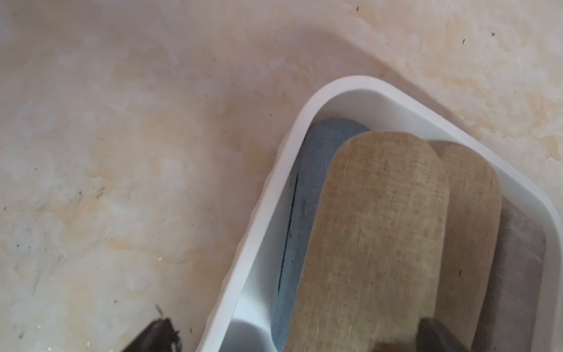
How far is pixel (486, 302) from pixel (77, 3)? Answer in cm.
32.0 centimetres
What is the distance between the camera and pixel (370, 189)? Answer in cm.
15.7 centimetres
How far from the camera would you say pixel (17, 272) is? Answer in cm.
19.2 centimetres
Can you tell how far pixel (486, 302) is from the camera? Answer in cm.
21.8 centimetres
